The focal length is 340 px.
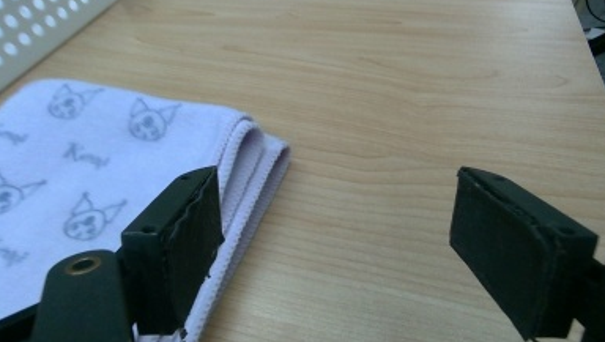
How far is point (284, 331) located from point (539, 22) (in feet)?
0.96

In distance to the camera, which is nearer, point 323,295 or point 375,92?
point 323,295

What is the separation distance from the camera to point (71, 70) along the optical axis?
0.945ft

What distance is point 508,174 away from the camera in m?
0.18

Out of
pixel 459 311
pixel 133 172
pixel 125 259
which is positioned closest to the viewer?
pixel 125 259

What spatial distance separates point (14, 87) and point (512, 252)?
360 millimetres

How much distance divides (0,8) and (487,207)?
13.98 inches

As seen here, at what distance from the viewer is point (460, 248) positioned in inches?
3.60

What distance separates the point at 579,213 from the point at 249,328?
0.16m

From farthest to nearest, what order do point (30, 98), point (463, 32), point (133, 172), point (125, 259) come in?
point (463, 32) > point (30, 98) > point (133, 172) > point (125, 259)

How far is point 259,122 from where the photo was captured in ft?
0.73

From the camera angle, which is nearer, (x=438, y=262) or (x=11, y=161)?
(x=438, y=262)

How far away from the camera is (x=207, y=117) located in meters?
0.18

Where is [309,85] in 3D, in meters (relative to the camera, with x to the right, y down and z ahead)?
(0.005, -0.060, 0.242)

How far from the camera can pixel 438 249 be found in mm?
157

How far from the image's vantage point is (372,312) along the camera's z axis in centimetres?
14.3

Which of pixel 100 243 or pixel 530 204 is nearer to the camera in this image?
pixel 530 204

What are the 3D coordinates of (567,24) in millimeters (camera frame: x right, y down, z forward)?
(206, -114, 259)

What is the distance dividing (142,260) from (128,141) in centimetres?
13.6

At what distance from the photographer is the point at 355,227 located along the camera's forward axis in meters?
0.17

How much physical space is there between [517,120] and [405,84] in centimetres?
7.2

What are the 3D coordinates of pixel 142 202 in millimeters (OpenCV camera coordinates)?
(-75, 15, 162)

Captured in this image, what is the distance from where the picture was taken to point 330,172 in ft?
0.63
